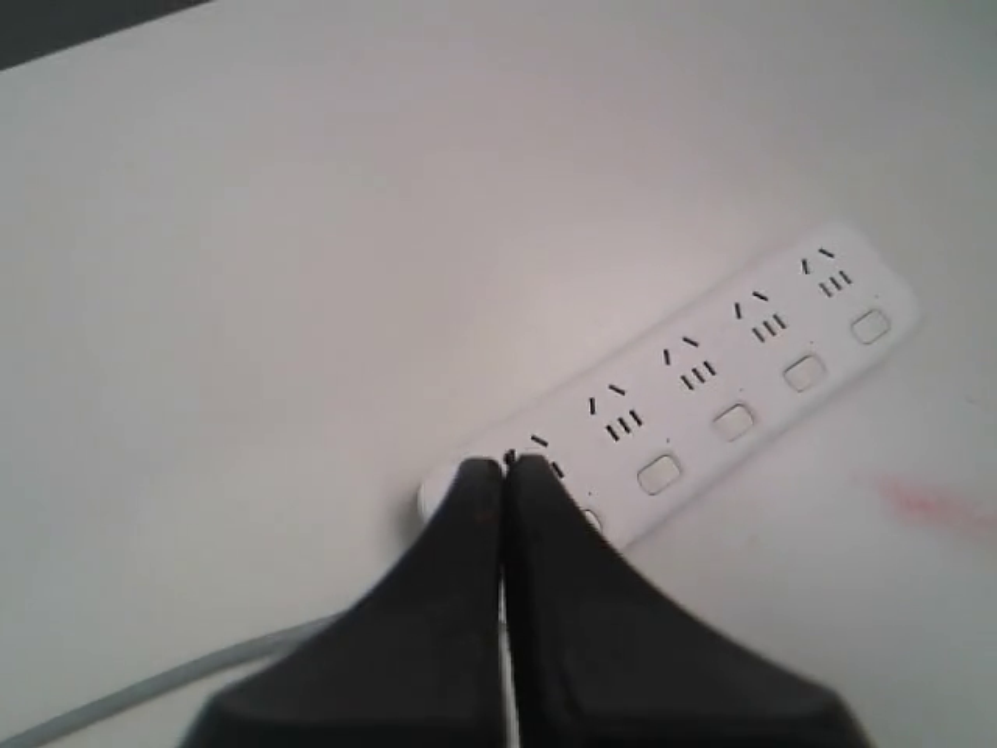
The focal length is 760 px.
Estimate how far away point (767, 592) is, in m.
0.34
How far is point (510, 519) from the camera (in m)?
0.10
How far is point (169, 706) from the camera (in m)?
0.30
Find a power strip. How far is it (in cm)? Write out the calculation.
Location: (656, 421)
Edge pixels: (630, 344), (715, 479)
Size in pixels = √((715 - 630)² + (479 - 344)²) = 160 px
True size ≈ 6.9 cm
Distance = focal length · true size / size in pixels = 760 · 6.9 / 160 = 32.8 cm
